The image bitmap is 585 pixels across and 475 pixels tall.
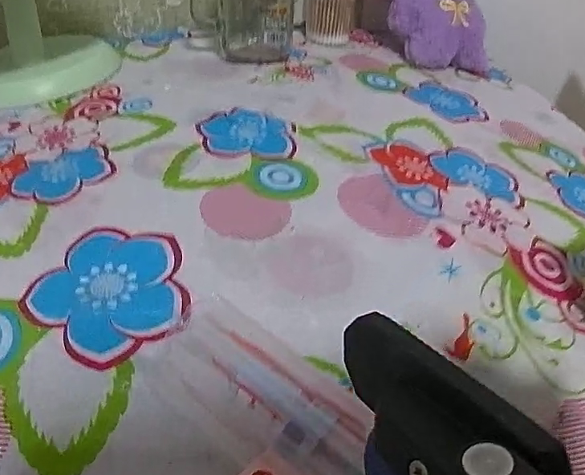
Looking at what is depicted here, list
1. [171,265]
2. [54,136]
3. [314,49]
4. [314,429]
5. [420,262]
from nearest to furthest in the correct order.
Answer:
[314,429], [171,265], [420,262], [54,136], [314,49]

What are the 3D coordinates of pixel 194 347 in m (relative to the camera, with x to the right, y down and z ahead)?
(-0.042, 0.048, 0.208)

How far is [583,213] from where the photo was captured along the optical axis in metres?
0.340

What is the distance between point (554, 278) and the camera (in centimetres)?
27.5

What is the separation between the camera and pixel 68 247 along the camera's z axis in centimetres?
24.9

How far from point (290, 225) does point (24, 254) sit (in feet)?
0.493

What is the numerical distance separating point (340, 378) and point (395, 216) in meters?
0.127

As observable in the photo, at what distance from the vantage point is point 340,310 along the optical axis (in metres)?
0.236

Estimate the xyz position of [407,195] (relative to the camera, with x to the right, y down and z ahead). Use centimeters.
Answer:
(7.6, -2.8, 32.0)

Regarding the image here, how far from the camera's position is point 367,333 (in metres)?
0.092

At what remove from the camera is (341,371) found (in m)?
0.208

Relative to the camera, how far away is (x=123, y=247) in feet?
0.832

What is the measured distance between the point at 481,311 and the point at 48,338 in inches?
8.49

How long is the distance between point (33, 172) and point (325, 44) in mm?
386

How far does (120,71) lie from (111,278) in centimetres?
30.1

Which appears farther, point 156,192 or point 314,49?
point 314,49

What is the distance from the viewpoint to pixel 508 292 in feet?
0.854

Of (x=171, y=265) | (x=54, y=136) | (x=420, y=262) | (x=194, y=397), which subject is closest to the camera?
(x=194, y=397)

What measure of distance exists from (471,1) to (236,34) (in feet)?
0.981

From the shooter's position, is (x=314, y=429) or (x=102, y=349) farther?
(x=102, y=349)

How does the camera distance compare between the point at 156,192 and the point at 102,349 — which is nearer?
the point at 102,349

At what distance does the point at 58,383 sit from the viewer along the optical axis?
0.184 meters

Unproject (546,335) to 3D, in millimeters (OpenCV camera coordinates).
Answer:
(139, 48, 238)
